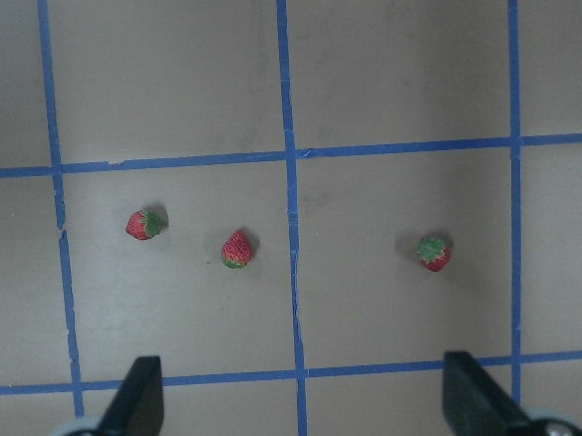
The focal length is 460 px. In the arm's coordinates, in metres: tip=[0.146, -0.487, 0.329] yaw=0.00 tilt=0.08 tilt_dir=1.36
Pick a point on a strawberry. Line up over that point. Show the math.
Strawberry: pixel (237, 251)
Going straight down, the gripper lands at: (274, 245)
Gap right in the image ≈ -0.038 m
Gap up in the image ≈ -0.002 m
Image right, in the arm's axes = (cos(yaw), sin(yaw)) = (cos(0.00), sin(0.00)) = (1.000, 0.000)
Image up, in the arm's axes = (-sin(yaw), cos(yaw)) = (0.000, 1.000)
Move = gap right * image right + gap up * image up = -0.038 * (1.000, 0.000) + (-0.002) * (0.000, 1.000) = (-0.038, -0.002) m
Goal = tip + move = (0.146, -0.487) + (-0.038, -0.002) = (0.108, -0.489) m
Distance to move = sqrt((-0.038)^2 + (-0.002)^2) = 0.038 m
Lined up before moving (within 0.02 m)? 0.038 >= 0.02, so no
